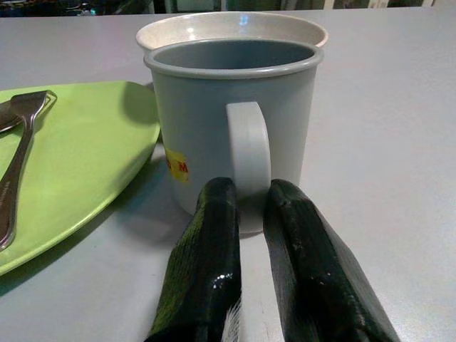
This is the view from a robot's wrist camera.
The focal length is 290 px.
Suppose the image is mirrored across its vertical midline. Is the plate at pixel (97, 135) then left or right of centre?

right

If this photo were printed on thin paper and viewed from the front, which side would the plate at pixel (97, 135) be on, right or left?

left

